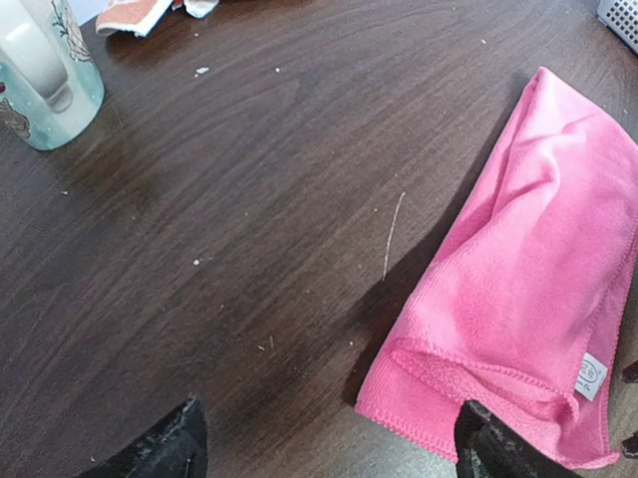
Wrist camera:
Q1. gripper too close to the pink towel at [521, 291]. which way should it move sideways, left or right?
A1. Left

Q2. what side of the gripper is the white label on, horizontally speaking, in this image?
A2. Right

